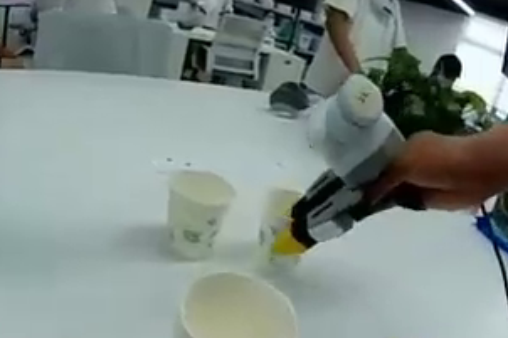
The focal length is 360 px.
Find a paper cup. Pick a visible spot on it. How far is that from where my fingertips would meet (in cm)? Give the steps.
Where the fingertips would meet: at (219, 328), depth ≈ 12.4 cm
Paper cup: at (201, 195), depth ≈ 38.8 cm
Forward = object depth - fingertip depth = 38.8 - 12.4 = 26.4 cm
Right of the fingertips ≈ -2.5 cm
Down from the fingertips ≈ -4.6 cm
Straight-line distance = √(forward² + right² + down²) = √(26.4² + (-2.5)² + (-4.6)²) = 26.9 cm
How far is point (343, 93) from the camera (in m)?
0.265
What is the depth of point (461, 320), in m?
0.407
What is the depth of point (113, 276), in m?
0.356
